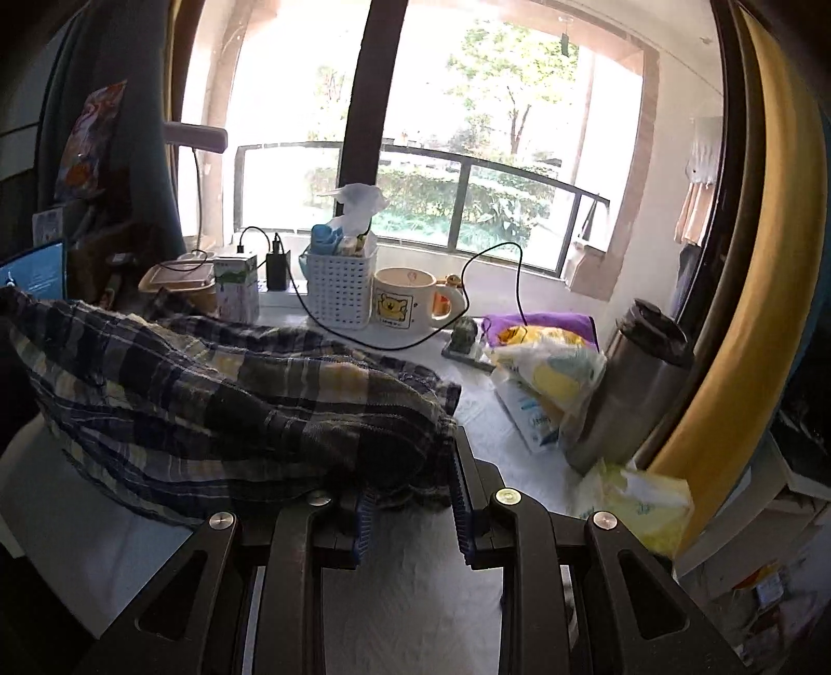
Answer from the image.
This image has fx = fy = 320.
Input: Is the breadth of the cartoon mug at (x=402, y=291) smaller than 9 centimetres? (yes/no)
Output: No
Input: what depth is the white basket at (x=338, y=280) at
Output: ~44.2 centimetres
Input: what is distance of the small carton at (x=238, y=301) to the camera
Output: ~44.1 centimetres
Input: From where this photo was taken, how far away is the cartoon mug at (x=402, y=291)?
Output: ~44.9 centimetres
